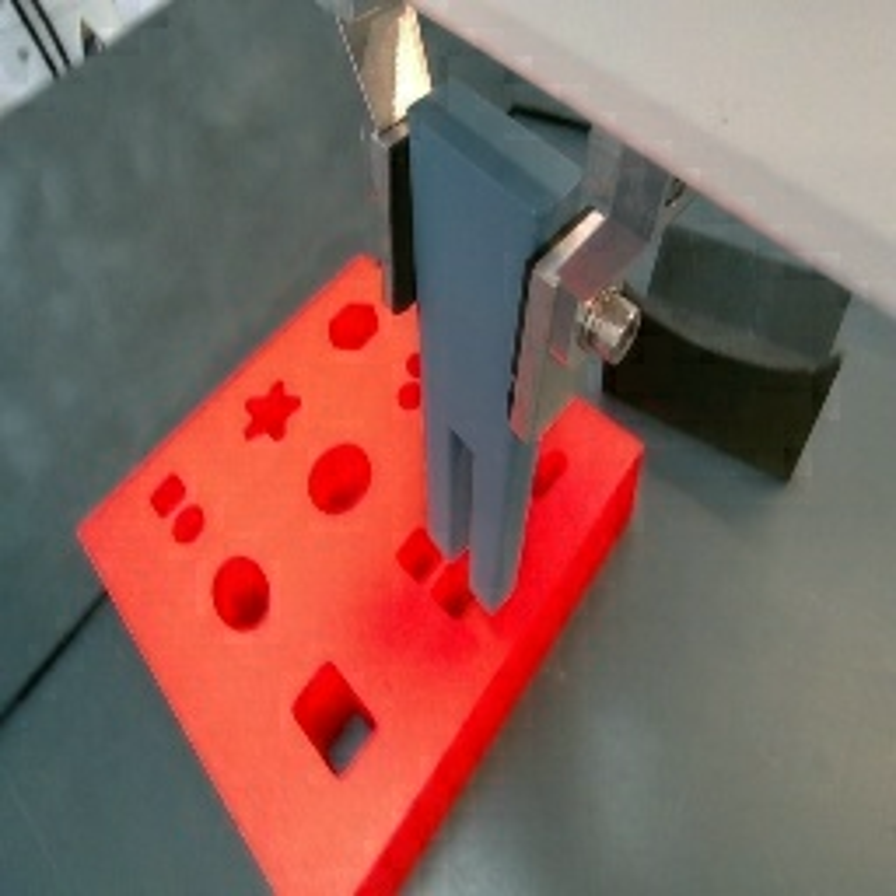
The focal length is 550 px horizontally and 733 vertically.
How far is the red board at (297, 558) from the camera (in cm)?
30.3
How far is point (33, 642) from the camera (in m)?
0.329
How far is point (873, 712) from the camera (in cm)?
25.8
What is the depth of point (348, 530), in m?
0.291
